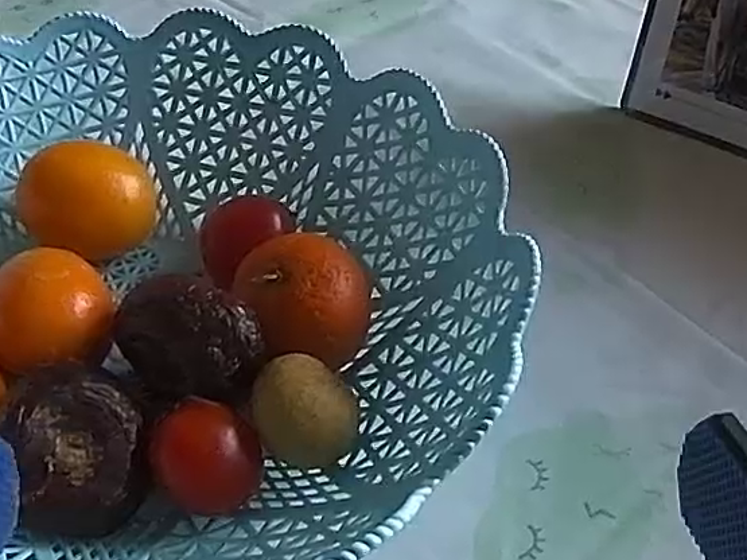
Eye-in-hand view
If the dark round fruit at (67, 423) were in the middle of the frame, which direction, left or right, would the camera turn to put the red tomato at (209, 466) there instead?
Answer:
Right.
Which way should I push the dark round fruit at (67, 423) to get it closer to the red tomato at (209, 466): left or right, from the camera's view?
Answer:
Right.
